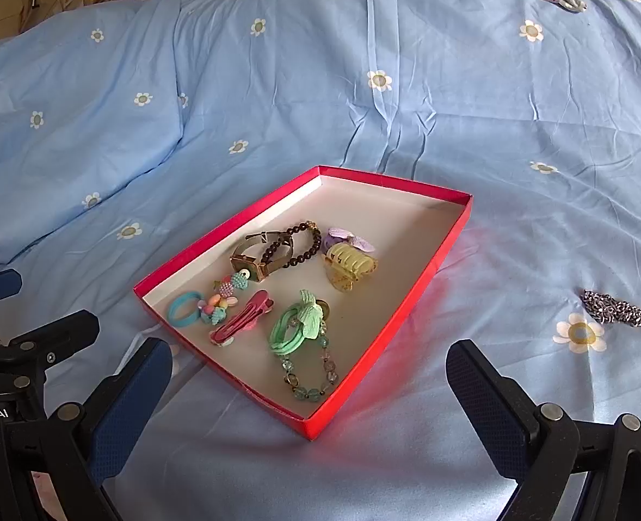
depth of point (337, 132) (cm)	58
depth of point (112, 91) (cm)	67
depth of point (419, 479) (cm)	13
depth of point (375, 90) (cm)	54
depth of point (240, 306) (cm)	28
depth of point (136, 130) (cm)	70
